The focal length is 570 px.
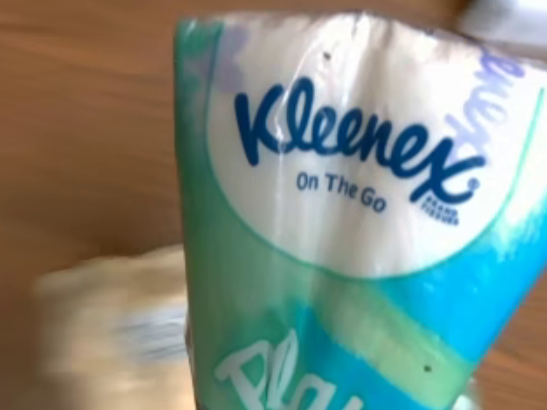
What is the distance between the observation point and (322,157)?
0.07 metres

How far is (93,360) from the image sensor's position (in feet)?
1.16

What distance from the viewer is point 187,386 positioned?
1.186 feet

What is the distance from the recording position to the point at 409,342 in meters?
0.07

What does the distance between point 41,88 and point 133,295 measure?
0.458ft

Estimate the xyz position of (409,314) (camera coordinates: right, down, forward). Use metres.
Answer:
(0.016, 0.013, 0.067)

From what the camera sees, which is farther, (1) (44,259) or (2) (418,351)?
(1) (44,259)

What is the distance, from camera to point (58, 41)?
36.0 centimetres

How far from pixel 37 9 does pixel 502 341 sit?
37.7 centimetres

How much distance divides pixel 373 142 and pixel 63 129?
0.33m

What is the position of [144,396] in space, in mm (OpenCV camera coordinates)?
(-82, 123, 358)

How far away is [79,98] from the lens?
1.182 ft

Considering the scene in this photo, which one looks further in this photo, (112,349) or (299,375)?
(112,349)

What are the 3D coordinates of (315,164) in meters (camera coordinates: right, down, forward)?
(0.005, -0.005, 0.069)

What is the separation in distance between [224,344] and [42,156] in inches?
12.40

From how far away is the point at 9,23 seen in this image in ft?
1.17

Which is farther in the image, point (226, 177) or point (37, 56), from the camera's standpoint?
point (37, 56)

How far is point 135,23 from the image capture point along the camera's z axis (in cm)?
36.7

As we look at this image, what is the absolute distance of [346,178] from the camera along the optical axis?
0.07 meters

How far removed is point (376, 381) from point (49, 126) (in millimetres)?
333
